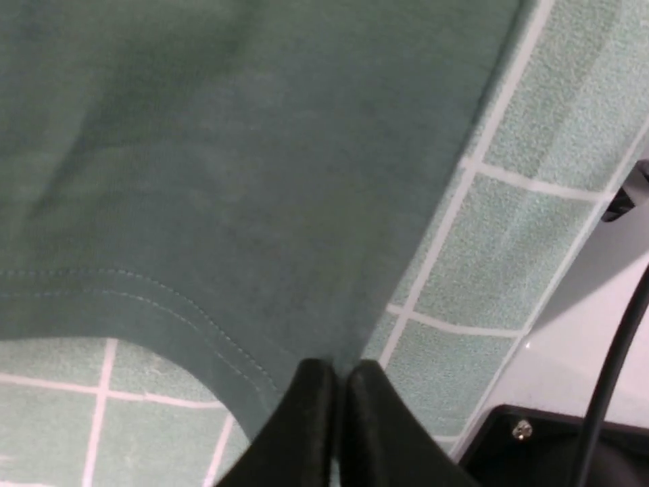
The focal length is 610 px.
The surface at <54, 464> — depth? Depth: 192 millimeters.
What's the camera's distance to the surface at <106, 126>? Roughly 140 millimeters from the viewpoint.
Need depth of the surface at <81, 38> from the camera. 129 millimeters, roughly.
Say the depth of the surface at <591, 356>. 206 millimeters, roughly.
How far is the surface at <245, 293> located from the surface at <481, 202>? That's roughly 66 millimeters.
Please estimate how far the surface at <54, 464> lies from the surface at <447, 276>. approx 135 millimeters
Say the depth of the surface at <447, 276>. 169 millimeters or so.
